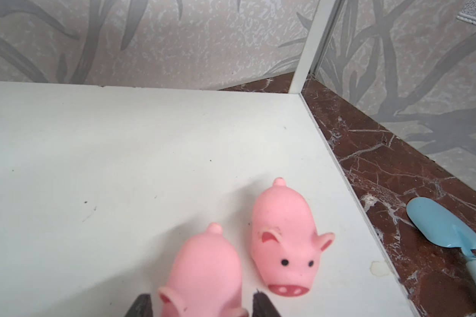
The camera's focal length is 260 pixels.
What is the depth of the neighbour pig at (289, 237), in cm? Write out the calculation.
Actual size ≈ 3.6 cm
Endpoints: (256, 270), (312, 215)
Size in the image = √((312 − 256)² + (270 − 215)²) = 78 px
Depth = focal length × actual size ÷ size in the image = 260 × 3.6 ÷ 78 = 12.0 cm
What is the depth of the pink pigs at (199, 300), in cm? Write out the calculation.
Actual size ≈ 2.9 cm
Endpoints: (162, 306), (241, 295)
Size in the image = √((241 − 162)² + (306 − 295)²) = 80 px
Depth = focal length × actual size ÷ size in the image = 260 × 2.9 ÷ 80 = 9.4 cm
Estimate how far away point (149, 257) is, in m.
0.127
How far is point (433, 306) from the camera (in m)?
0.280
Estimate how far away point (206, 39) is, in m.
0.509
